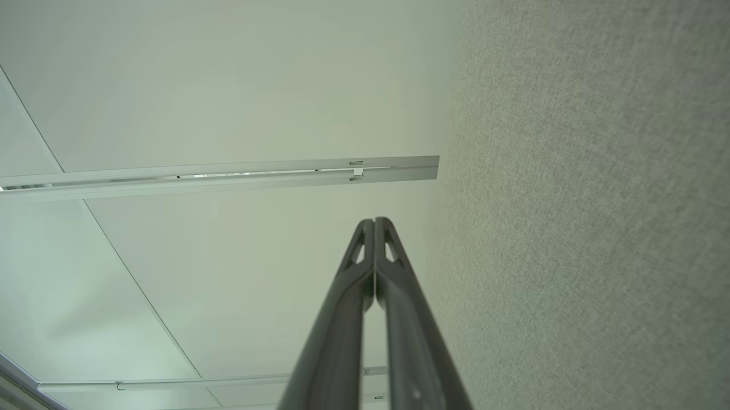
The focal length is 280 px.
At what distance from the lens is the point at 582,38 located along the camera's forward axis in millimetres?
143

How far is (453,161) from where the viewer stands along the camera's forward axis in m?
0.339

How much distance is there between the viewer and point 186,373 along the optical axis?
1194mm

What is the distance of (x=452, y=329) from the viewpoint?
1.168ft

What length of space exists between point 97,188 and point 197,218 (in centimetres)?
26.1

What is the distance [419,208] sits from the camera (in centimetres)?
83.3

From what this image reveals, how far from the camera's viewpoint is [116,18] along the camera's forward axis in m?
0.555

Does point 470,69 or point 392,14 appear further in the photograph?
point 392,14

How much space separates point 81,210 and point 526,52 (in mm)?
1065

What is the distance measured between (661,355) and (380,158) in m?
0.667

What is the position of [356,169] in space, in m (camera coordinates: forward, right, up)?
(0.759, -0.021, 0.094)

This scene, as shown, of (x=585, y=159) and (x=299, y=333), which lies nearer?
(x=585, y=159)

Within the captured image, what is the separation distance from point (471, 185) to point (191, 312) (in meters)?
1.092

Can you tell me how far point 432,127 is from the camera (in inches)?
27.78

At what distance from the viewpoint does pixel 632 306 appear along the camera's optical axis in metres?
0.124

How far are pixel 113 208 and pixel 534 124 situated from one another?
3.272 ft

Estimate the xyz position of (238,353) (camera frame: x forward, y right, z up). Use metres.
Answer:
(1.141, -0.512, -0.611)

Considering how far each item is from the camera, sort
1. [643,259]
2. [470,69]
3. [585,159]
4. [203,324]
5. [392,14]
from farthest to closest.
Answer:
[203,324] > [392,14] > [470,69] > [585,159] > [643,259]

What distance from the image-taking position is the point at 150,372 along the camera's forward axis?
1180 millimetres

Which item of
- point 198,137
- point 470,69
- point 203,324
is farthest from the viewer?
point 203,324

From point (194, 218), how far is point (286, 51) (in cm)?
52.2

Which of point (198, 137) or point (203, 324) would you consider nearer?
point (198, 137)

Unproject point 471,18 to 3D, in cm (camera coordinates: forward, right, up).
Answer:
(27.6, 10.7, 18.6)
